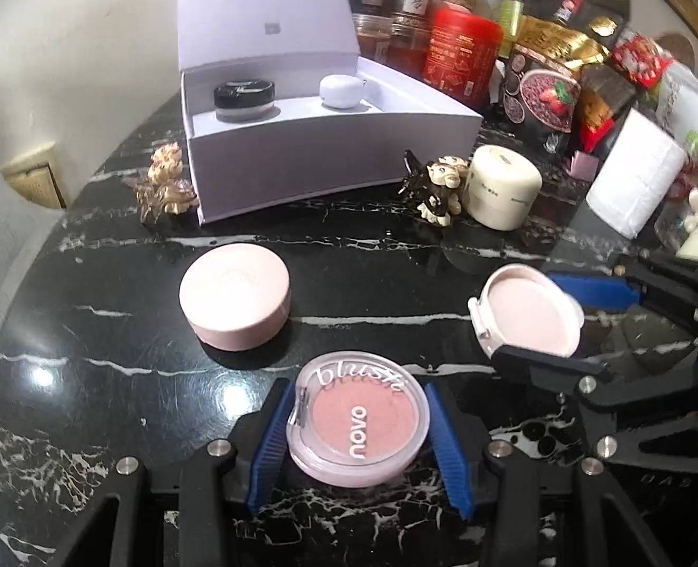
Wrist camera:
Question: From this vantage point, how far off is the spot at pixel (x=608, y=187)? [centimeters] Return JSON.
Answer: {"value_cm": 25.3}

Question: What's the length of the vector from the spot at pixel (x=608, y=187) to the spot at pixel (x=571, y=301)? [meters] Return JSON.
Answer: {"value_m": 0.229}

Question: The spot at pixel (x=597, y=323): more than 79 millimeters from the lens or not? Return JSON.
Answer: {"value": true}

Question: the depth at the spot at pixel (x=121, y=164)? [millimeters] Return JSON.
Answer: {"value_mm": 237}

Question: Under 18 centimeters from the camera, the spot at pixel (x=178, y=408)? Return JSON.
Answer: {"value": true}

